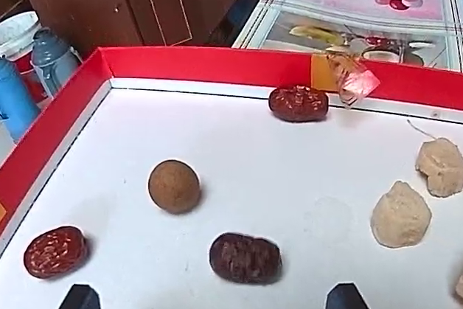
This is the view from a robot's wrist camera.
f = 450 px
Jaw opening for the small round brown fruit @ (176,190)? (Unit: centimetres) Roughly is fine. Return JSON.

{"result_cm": 2}

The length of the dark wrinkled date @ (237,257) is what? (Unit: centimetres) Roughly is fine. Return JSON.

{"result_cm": 3}

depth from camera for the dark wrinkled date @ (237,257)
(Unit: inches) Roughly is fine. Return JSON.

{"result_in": 6}

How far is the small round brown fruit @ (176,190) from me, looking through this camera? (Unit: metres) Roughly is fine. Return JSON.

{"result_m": 0.19}

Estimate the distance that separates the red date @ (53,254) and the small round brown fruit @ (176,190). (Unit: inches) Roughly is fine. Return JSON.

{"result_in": 2}

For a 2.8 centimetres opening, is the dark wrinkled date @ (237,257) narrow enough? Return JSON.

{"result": true}

